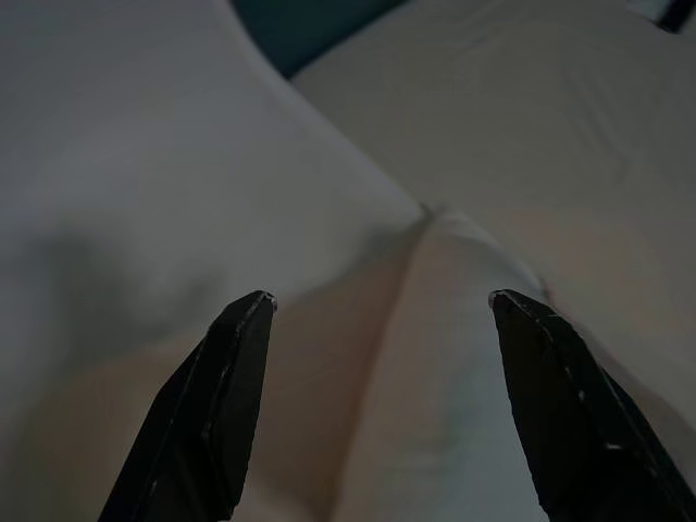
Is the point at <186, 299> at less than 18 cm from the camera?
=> No.
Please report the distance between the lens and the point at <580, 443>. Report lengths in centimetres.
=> 7.1 cm.
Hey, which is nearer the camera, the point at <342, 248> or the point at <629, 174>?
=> The point at <342, 248>.
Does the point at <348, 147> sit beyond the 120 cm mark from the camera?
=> No.
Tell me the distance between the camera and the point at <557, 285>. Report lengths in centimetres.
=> 43.9 cm.
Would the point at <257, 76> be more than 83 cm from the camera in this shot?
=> No.
